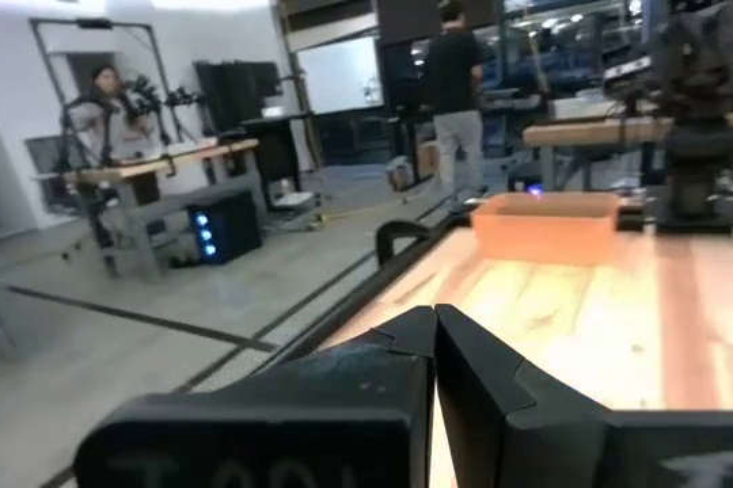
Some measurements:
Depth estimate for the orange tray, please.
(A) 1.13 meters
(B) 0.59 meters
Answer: B
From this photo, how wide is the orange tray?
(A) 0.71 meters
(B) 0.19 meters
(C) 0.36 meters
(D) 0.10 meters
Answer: B
